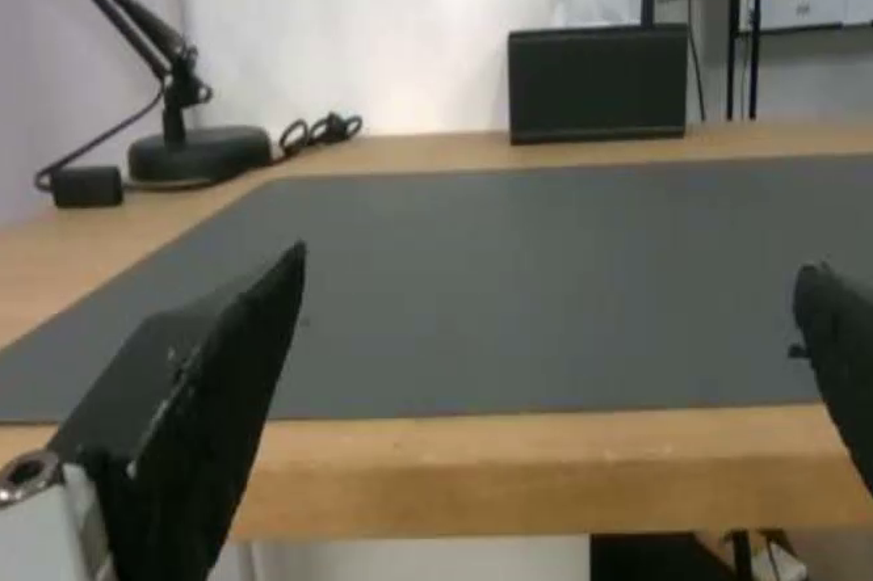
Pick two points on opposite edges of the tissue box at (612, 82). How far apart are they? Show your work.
Physical size ~ 19.5 cm
Opposite edges: (510, 87), (686, 79)
Apparent size = sqrt((686 - 510)**2 + (87 - 79)**2) = 176 px
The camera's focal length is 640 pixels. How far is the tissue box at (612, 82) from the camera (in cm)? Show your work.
Distance from the camera = focal length * physical size / apparent size = 640 * 19.5 / 176 = 70.9 cm
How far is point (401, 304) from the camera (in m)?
0.331
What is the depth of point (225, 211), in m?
0.513
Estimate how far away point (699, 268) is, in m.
0.355
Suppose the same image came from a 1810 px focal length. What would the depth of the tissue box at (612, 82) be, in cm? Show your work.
Distance from the camera = focal length * physical size / apparent size = 1810 * 19.5 / 176 = 200.5 cm
